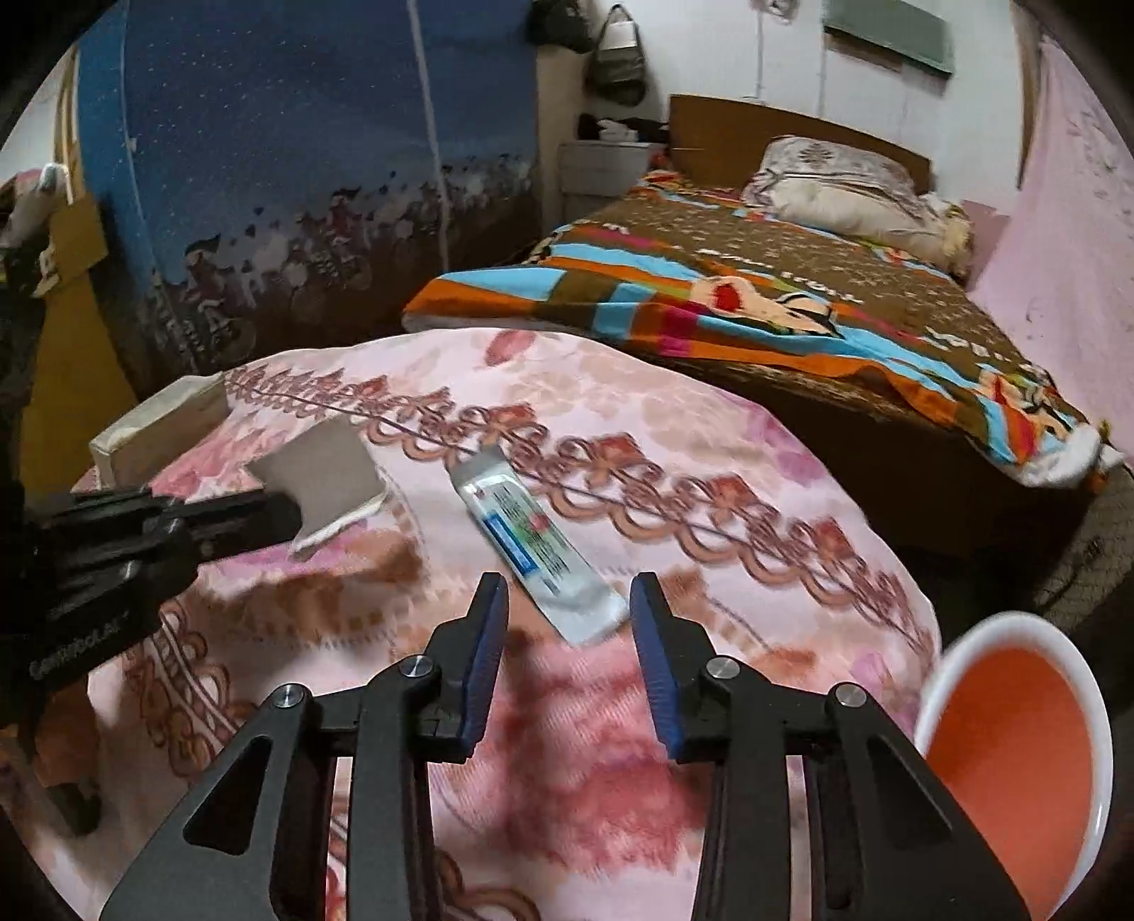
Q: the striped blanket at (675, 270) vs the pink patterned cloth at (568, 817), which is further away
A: The striped blanket
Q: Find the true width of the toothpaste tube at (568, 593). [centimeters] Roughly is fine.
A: About 2 centimeters
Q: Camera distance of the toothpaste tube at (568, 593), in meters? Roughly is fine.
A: About 0.14 meters
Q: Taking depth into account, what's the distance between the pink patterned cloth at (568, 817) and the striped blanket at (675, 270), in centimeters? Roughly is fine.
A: About 76 centimeters
